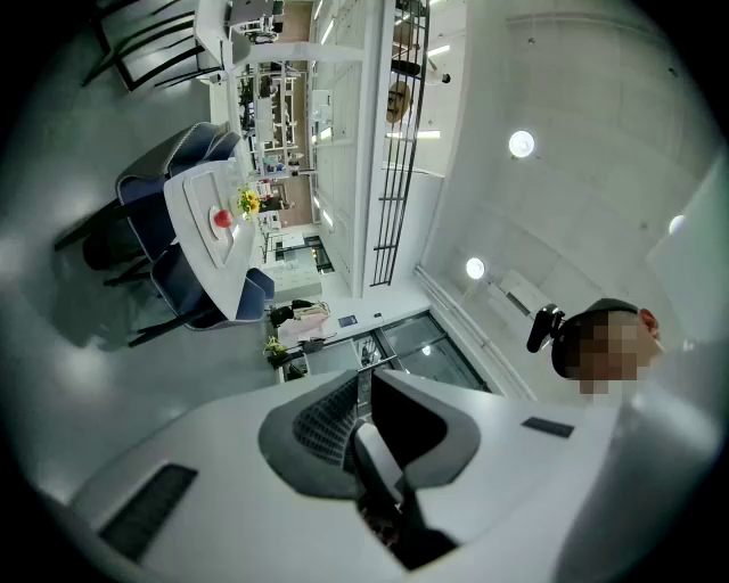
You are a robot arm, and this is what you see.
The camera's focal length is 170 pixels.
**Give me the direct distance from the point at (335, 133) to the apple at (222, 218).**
About 14.2ft

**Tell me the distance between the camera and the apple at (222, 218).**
About 1.9ft

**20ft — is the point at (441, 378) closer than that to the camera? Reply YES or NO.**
YES

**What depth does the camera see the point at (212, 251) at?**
About 1.8ft

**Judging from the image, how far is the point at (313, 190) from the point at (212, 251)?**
About 21.0ft

